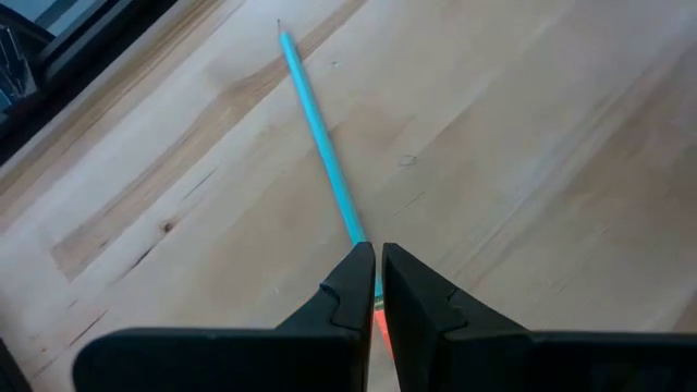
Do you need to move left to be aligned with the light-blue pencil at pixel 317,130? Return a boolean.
true
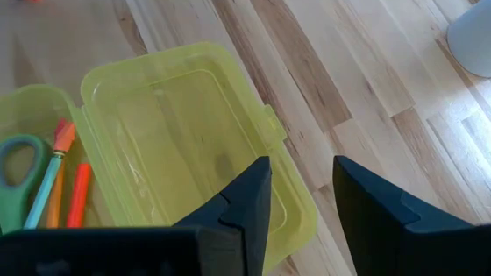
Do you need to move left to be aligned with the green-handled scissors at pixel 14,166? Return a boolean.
true
